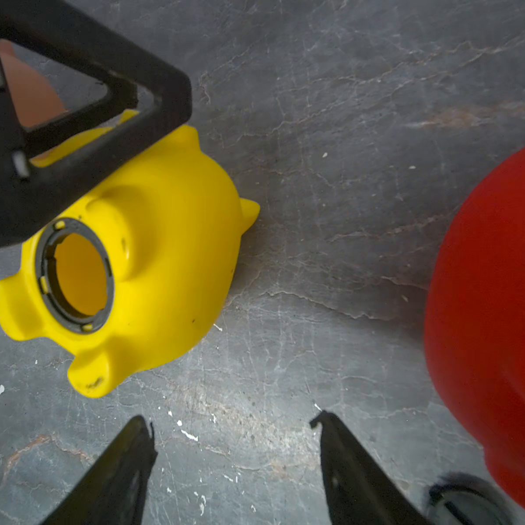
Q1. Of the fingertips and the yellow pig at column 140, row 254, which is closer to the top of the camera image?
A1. The yellow pig at column 140, row 254 is nearer the top of the camera image than the fingertips.

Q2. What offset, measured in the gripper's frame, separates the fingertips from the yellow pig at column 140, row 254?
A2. The yellow pig at column 140, row 254 is 1.3 inches to the left, 1.7 inches up and 1.1 inches forward.

